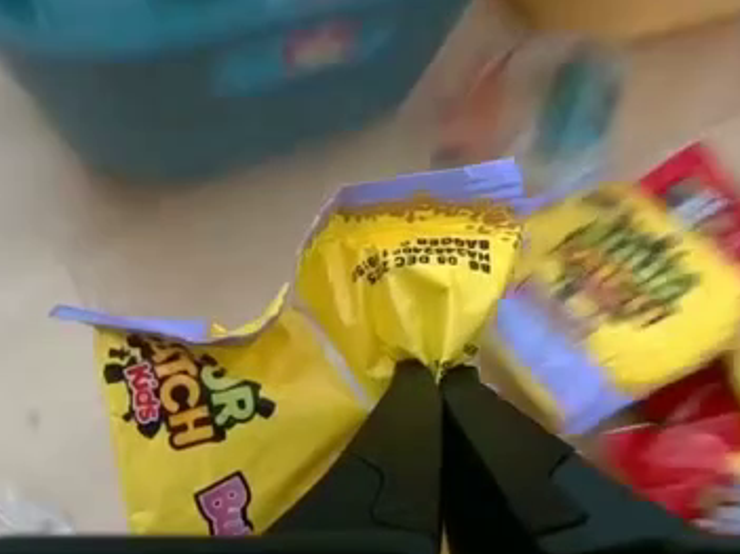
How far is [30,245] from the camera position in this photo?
195mm

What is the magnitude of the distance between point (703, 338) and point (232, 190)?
14.2 centimetres

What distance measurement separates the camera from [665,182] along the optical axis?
0.763 feet

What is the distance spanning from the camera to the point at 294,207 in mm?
214

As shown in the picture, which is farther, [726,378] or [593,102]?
[593,102]

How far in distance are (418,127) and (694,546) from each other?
209mm

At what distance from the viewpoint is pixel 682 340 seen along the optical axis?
7.20 inches

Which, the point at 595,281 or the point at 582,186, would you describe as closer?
the point at 595,281

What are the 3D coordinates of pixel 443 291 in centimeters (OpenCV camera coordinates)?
(1.1, 0.2, 10.4)

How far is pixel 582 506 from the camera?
0.063 meters

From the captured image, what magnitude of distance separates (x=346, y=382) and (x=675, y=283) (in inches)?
5.01

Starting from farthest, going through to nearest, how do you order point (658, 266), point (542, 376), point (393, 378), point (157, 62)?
point (658, 266) → point (542, 376) → point (157, 62) → point (393, 378)

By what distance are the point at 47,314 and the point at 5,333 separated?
1.2cm

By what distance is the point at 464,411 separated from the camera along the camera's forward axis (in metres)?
0.087

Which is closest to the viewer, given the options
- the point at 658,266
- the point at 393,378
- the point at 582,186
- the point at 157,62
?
the point at 393,378

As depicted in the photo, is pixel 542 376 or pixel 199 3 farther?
pixel 199 3

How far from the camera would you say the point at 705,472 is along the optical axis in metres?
0.171

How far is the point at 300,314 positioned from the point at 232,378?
0.59 inches

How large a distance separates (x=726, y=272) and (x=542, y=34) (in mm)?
115

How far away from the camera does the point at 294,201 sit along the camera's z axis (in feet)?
0.705

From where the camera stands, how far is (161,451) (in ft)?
0.357

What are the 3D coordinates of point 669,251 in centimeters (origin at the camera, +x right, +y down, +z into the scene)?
(8.9, -0.8, 20.4)

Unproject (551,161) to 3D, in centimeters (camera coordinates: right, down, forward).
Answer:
(6.1, -3.9, 23.1)
